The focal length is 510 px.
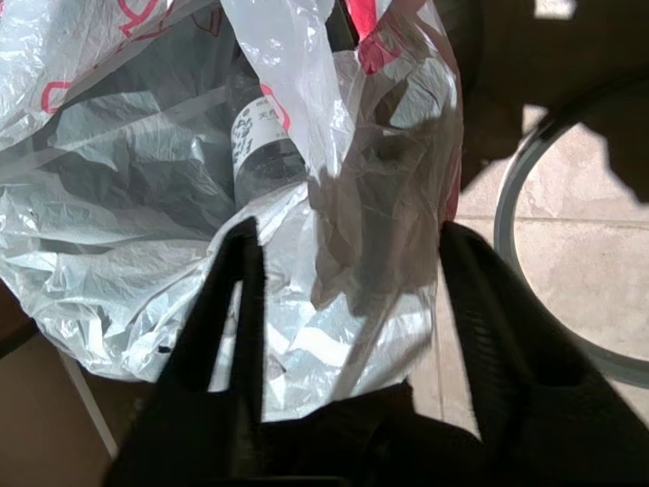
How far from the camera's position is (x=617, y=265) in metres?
0.399

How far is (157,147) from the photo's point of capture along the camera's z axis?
0.295m

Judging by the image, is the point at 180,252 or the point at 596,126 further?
the point at 596,126

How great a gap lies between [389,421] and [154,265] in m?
0.392

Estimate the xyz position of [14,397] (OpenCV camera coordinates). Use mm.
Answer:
(-487, 242, 773)

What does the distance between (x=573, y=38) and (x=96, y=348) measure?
355 mm

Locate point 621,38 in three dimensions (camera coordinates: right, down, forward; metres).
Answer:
(0.193, -0.133, 0.333)

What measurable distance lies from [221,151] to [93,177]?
8.5 centimetres

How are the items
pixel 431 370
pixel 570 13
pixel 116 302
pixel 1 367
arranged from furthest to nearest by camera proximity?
pixel 1 367, pixel 431 370, pixel 570 13, pixel 116 302

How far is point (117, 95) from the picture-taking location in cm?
27.6

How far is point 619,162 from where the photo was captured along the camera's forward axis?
366 millimetres

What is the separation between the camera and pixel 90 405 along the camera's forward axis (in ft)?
2.969

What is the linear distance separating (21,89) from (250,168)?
0.133m

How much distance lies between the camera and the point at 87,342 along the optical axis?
253 mm

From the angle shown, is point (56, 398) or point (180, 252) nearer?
point (180, 252)

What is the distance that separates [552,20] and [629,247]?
178mm

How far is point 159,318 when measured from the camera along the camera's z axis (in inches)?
9.41

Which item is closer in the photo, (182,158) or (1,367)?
(182,158)

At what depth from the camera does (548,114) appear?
37.3 centimetres

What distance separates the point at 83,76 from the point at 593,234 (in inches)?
14.54

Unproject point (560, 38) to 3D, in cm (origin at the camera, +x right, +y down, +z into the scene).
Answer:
(16.1, -13.9, 34.9)

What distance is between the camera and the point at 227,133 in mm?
329

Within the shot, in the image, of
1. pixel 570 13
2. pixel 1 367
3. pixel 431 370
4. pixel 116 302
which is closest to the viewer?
pixel 116 302
